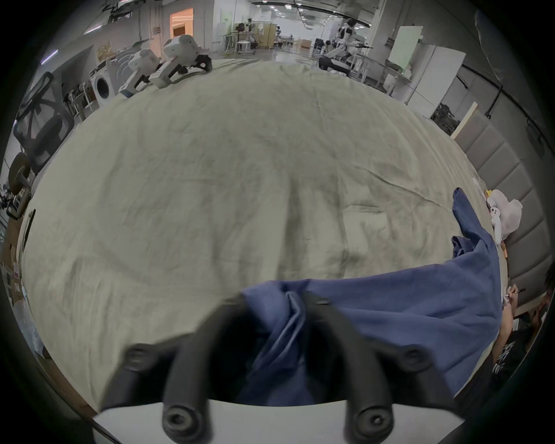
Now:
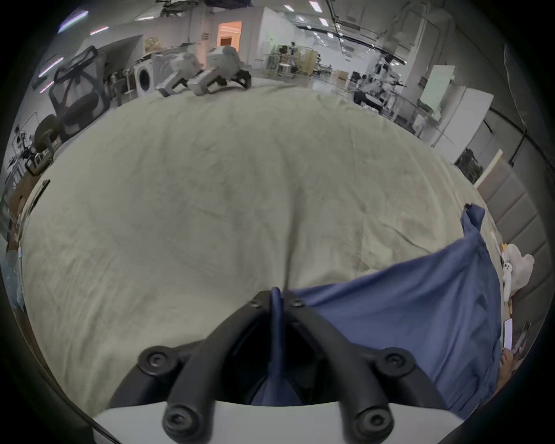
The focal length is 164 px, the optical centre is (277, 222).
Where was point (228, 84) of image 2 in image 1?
[189, 71]
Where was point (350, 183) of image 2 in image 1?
[319, 136]
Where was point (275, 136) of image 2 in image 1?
[243, 107]
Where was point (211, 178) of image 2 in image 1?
[191, 153]
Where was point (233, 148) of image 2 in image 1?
[205, 125]
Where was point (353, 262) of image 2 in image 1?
[332, 200]
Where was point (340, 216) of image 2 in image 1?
[313, 164]
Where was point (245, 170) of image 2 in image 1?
[221, 140]
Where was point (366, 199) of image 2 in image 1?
[336, 148]
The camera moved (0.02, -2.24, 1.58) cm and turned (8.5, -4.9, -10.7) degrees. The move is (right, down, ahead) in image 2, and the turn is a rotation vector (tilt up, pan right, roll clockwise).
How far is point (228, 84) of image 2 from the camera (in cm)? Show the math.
In image 1: (189, 71)
Lens distortion: too large to triangulate
Estimated depth ≈ 45.6 cm
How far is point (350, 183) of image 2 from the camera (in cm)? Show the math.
In image 1: (319, 136)
Lens distortion: too large to triangulate
Estimated depth ≈ 18.8 cm
